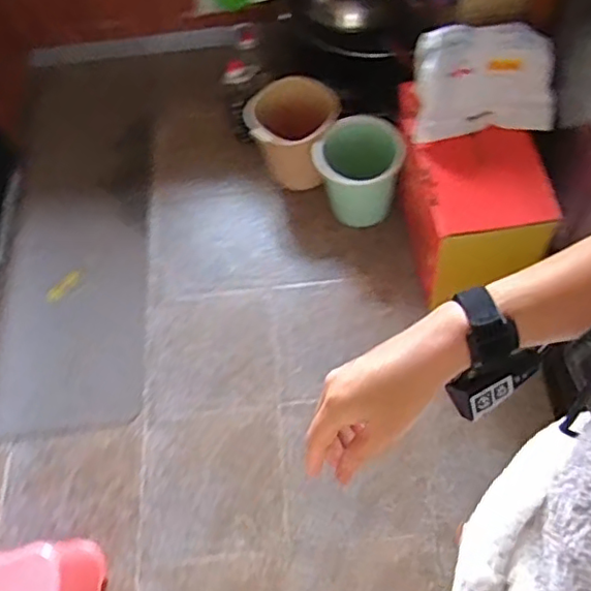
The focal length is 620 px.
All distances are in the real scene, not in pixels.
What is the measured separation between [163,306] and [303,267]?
388mm

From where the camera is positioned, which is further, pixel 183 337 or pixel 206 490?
pixel 183 337

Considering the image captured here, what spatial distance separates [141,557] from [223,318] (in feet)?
1.935

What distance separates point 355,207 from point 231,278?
1.294 feet

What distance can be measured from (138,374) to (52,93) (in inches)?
33.73

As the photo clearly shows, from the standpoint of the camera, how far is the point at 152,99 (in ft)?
6.782

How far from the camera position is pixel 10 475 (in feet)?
5.038

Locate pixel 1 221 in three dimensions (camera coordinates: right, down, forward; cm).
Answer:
(-79.4, -20.8, 176.6)

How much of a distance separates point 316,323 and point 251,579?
616mm

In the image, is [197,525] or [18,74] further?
[18,74]

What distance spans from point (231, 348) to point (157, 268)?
32.4cm

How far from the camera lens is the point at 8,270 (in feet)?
5.694

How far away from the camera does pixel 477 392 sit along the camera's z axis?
462 mm

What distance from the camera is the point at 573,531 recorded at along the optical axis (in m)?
0.283

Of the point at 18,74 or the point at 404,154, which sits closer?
the point at 404,154

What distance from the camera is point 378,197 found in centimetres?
160.2

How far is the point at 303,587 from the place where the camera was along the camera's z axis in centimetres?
137.5

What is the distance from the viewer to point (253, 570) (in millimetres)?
1400

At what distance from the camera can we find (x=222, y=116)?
2.073 metres

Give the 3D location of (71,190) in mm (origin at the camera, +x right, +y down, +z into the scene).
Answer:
(-645, -313, 1868)

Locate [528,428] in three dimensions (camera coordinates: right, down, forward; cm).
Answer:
(56.0, 31.3, 146.8)
